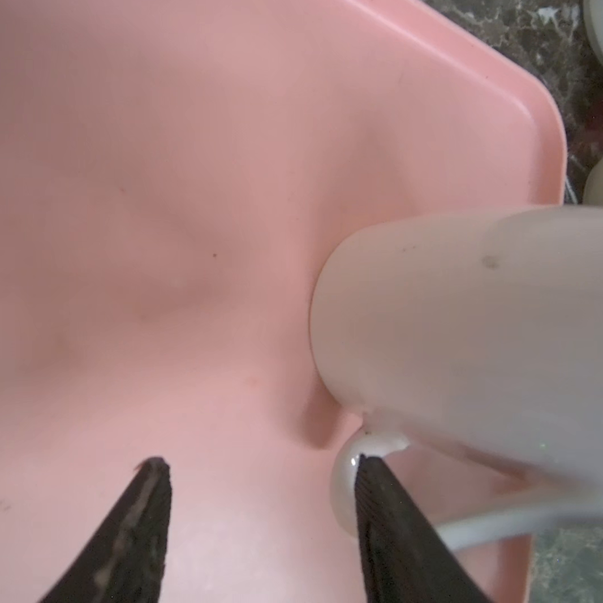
Which way the pink tray near <51, 182> moves to reach the mug near <571, 347>, left or right in the image: right.
the pink tray near <51, 182> is the destination; in depth from the camera, the mug near <571, 347> goes farther
Vertical direction of the mug near <571, 347> from the pink tray near <51, 182> in the frame: down
